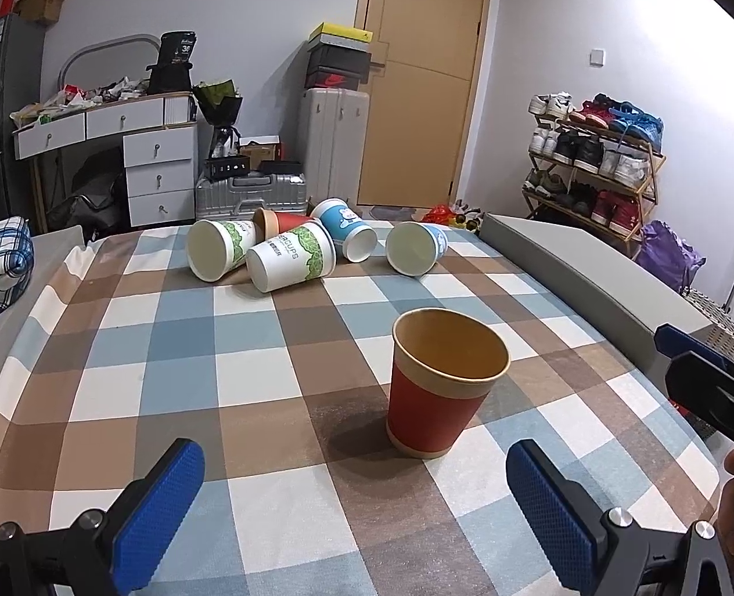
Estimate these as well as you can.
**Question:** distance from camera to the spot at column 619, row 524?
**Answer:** 2.2 inches

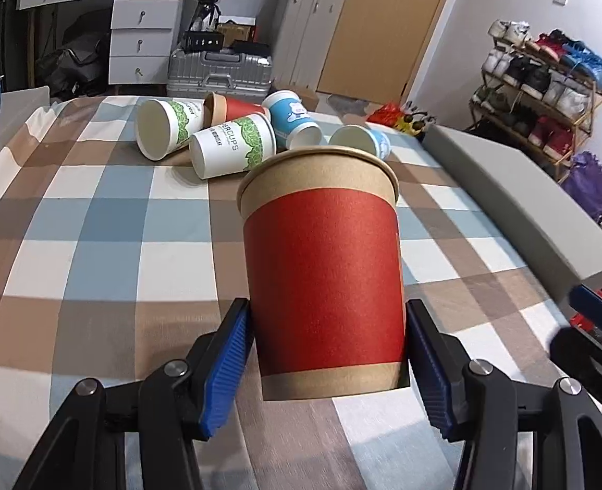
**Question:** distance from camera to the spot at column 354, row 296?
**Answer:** 3.8 inches

